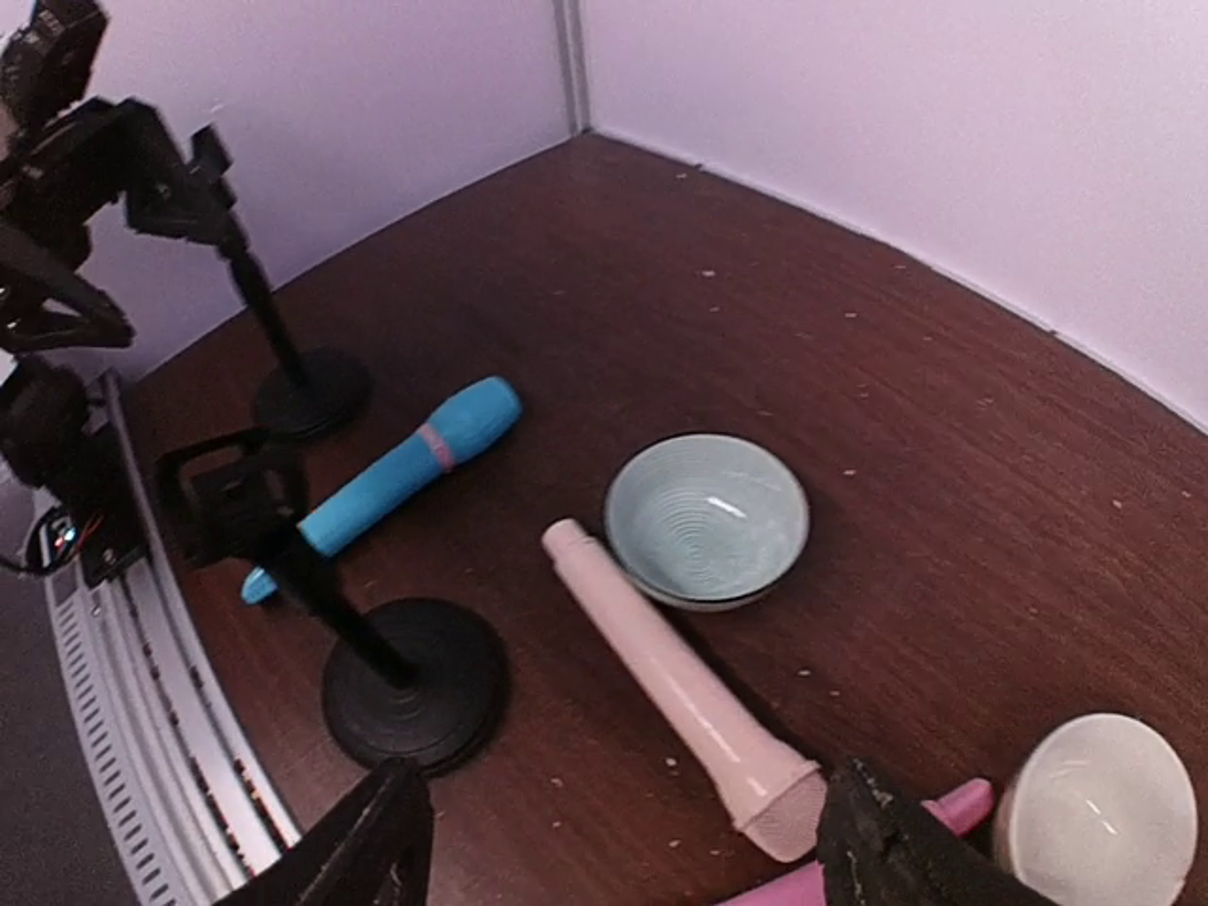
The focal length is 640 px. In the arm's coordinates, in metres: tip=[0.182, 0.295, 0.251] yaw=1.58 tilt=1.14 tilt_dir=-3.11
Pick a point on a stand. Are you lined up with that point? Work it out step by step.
Stand: pixel (418, 669)
Where the gripper would land if it went straight down: (653, 877)
Offset right in the image ≈ -0.129 m
Offset up in the image ≈ 0.112 m
Image right, in the arm's axes = (cos(yaw), sin(yaw)) = (cos(1.58), sin(1.58)) = (-0.009, 1.000)
Image up, in the arm's axes = (-sin(yaw), cos(yaw)) = (-1.000, -0.009)
Move = offset right × image right + offset up × image up = -0.129 × (-0.009, 1.000) + 0.112 × (-1.000, -0.009) = (-0.111, -0.130) m
New position = tip + move = (0.182, 0.295) + (-0.111, -0.130) = (0.071, 0.165) m
Length of the move = √((-0.111)² + (-0.130)²) = 0.171 m
Lined up (within 0.02 m)? 0.171 ≥ 0.02, so no
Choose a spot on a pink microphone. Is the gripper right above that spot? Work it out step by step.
Pink microphone: pixel (774, 791)
Where the gripper would land if it went straight down: (653, 877)
Offset right in the image ≈ 0.056 m
Offset up in the image ≈ 0.033 m
Image right, in the arm's axes = (cos(yaw), sin(yaw)) = (cos(1.58), sin(1.58)) = (-0.009, 1.000)
Image up, in the arm's axes = (-sin(yaw), cos(yaw)) = (-1.000, -0.009)
Move = offset right × image right + offset up × image up = 0.056 × (-0.009, 1.000) + 0.033 × (-1.000, -0.009) = (-0.034, 0.056) m
New position = tip + move = (0.182, 0.295) + (-0.034, 0.056) = (0.148, 0.351) m
Length of the move = √((-0.034)² + 0.056²) = 0.066 m
Lined up (within 0.02 m)? 0.066 ≥ 0.02, so no
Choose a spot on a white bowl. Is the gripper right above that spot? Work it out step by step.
White bowl: pixel (706, 514)
Where the gripper would land if it went straight down: (653, 877)
Offset right in the image ≈ 0.040 m
Offset up in the image ≈ 0.207 m
Image right, in the arm's axes = (cos(yaw), sin(yaw)) = (cos(1.58), sin(1.58)) = (-0.009, 1.000)
Image up, in the arm's axes = (-sin(yaw), cos(yaw)) = (-1.000, -0.009)
Move = offset right × image right + offset up × image up = 0.040 × (-0.009, 1.000) + 0.207 × (-1.000, -0.009) = (-0.207, 0.038) m
New position = tip + move = (0.182, 0.295) + (-0.207, 0.038) = (-0.025, 0.333) m
Length of the move = √((-0.207)² + 0.038²) = 0.210 m
Lined up (within 0.02 m)? 0.210 ≥ 0.02, so no
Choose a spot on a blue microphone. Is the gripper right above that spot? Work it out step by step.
Blue microphone: pixel (472, 419)
Where the gripper would land if it went straight down: (653, 877)
Offset right in the image ≈ -0.111 m
Offset up in the image ≈ 0.282 m
Image right, in the arm's axes = (cos(yaw), sin(yaw)) = (cos(1.58), sin(1.58)) = (-0.009, 1.000)
Image up, in the arm's axes = (-sin(yaw), cos(yaw)) = (-1.000, -0.009)
Move = offset right × image right + offset up × image up = -0.111 × (-0.009, 1.000) + 0.282 × (-1.000, -0.009) = (-0.281, -0.114) m
New position = tip + move = (0.182, 0.295) + (-0.281, -0.114) = (-0.099, 0.181) m
Length of the move = √((-0.281)² + (-0.114)²) = 0.303 m
Lined up (within 0.02 m)? 0.303 ≥ 0.02, so no
